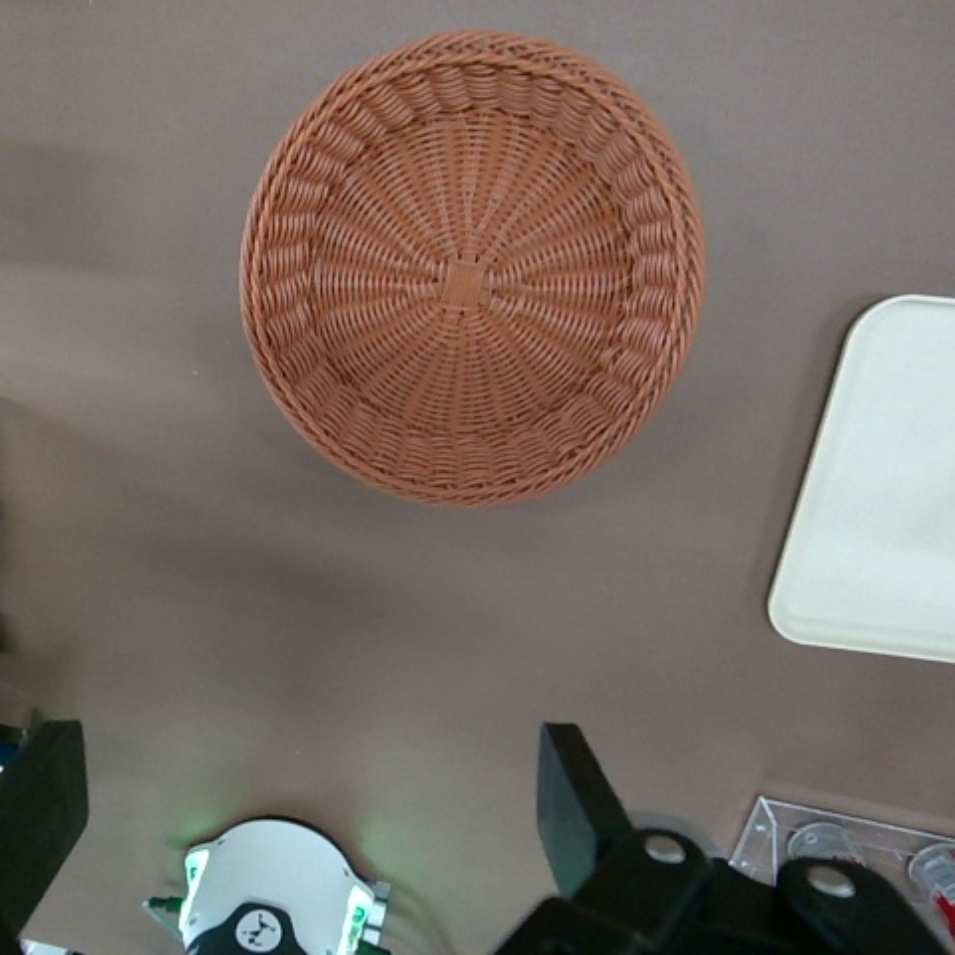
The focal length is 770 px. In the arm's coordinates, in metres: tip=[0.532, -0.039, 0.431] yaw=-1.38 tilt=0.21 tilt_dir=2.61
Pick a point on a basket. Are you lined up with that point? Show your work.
Basket: pixel (470, 263)
Spot straight below the gripper: (436, 374)
Gap right in the picture: about 0.023 m
Gap up in the picture: about 0.078 m
Picture right, in the arm's axes = (cos(yaw), sin(yaw)) = (cos(-1.38), sin(-1.38)) = (0.190, -0.982)
Picture up, in the arm's axes = (-sin(yaw), cos(yaw)) = (0.982, 0.190)
Move = gap right * picture right + gap up * picture up = 0.023 * (0.190, -0.982) + 0.078 * (0.982, 0.190) = (0.081, -0.008) m
Goal = tip + move = (0.532, -0.039) + (0.081, -0.008) = (0.613, -0.047) m
Length of the move = sqrt(0.081^2 + (-0.008)^2) = 0.081 m
Lined up (within 0.02 m)? 0.081 >= 0.02, so no
